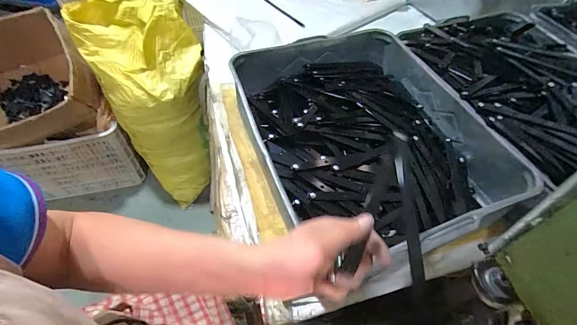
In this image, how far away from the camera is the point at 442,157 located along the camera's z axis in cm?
65.5

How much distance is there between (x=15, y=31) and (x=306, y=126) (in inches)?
53.83

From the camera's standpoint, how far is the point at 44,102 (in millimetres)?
1395

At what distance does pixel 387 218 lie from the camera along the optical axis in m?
0.585

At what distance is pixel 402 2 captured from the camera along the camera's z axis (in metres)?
1.168

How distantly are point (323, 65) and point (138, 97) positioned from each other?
2.293 feet

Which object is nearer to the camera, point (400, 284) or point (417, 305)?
point (400, 284)

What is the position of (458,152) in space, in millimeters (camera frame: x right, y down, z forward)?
(340, -21, 640)

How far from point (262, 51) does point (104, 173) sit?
3.646ft

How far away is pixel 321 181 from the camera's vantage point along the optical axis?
594 mm

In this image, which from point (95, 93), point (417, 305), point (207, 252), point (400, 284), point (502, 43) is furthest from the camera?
point (95, 93)

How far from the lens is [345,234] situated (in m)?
0.307

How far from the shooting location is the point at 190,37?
114.2 centimetres

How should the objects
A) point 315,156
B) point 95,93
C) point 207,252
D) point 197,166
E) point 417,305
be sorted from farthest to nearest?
point 197,166, point 95,93, point 417,305, point 315,156, point 207,252

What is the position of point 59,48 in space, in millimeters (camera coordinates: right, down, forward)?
(-921, -459, 1302)

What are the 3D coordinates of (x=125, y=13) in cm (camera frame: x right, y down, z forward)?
(-63.3, -58.0, 125.2)

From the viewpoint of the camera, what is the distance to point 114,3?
121.7cm

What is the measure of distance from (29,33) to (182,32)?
0.710 m

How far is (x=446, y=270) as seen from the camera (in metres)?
0.561

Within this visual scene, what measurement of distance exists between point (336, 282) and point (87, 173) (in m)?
1.434

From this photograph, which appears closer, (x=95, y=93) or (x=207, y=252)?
(x=207, y=252)

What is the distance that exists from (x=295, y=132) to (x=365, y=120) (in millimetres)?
153

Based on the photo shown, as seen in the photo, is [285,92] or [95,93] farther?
[95,93]
